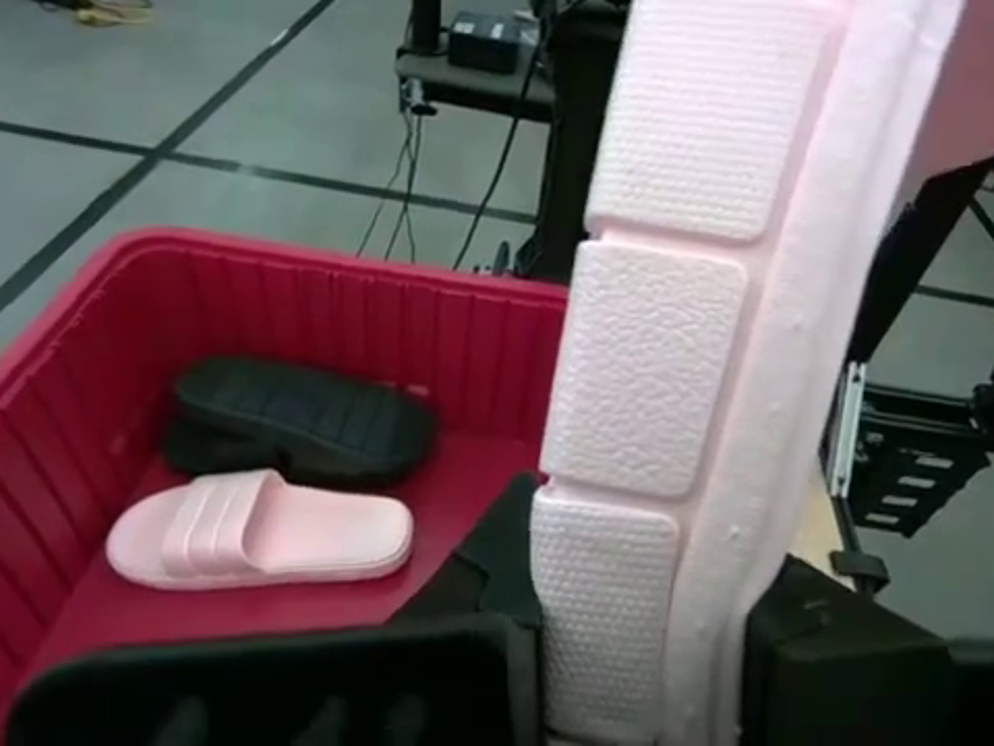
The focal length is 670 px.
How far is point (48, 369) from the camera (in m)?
0.49
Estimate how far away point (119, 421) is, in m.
0.59
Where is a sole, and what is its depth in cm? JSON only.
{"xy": [626, 601], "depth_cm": 6.8}
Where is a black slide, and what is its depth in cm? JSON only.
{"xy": [303, 423], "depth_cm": 60.6}
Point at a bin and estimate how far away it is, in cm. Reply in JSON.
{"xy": [3, 456], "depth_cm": 45.9}
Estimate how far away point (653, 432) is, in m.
0.07
